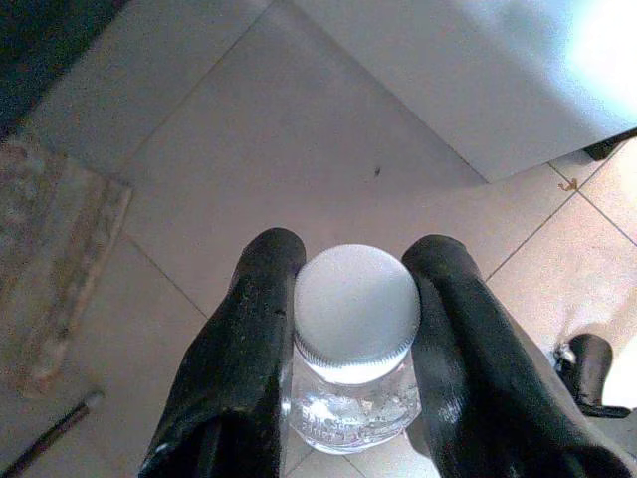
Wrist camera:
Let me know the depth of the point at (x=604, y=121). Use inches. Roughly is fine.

15 inches

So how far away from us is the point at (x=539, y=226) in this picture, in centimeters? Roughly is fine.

66 centimeters

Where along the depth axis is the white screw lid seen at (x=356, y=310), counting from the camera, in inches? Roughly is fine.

3 inches

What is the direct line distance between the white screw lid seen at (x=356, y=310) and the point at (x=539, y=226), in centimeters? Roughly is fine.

68 centimeters

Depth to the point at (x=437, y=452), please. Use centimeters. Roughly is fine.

8 centimeters

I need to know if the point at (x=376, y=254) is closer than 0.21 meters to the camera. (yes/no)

yes

